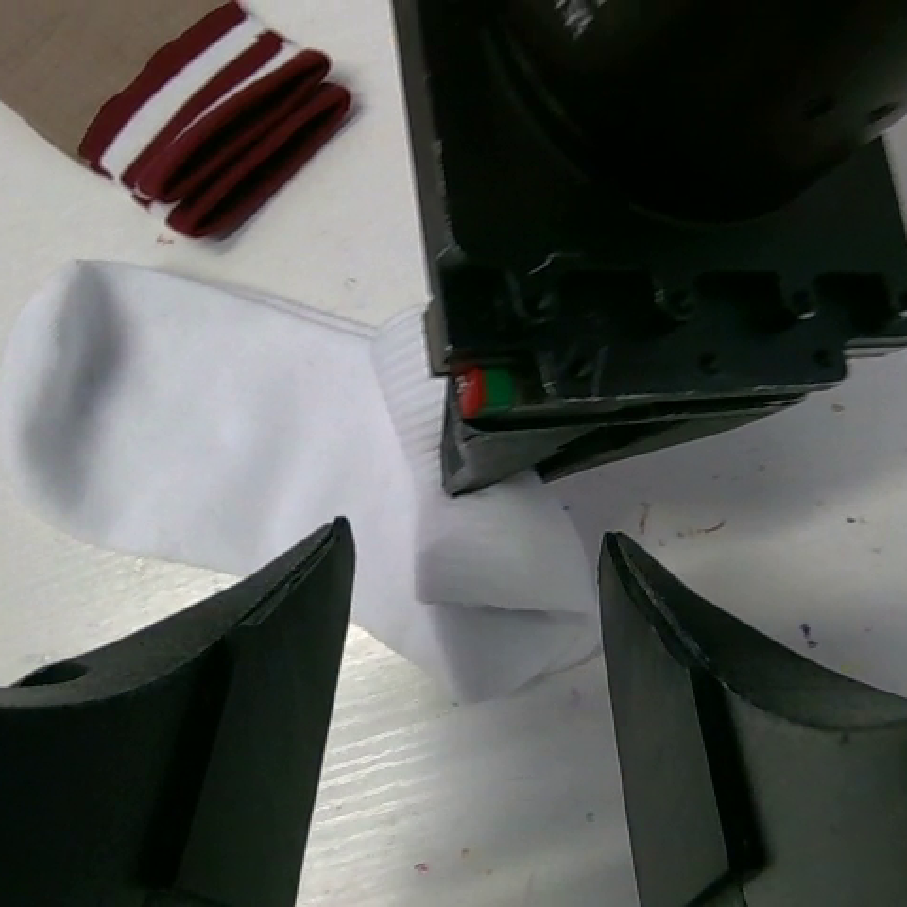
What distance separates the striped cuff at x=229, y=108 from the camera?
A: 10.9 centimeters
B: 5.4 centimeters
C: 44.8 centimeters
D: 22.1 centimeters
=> D
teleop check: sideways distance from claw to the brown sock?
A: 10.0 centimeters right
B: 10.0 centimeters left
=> B
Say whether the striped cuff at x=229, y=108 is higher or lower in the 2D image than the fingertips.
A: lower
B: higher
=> B
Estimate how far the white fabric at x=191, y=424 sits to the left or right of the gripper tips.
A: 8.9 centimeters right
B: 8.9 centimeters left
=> B
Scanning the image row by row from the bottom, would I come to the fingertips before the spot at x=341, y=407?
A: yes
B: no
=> A
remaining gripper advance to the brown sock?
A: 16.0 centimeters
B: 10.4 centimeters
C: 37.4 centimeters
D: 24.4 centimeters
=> A
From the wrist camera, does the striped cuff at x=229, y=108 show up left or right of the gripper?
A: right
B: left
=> B
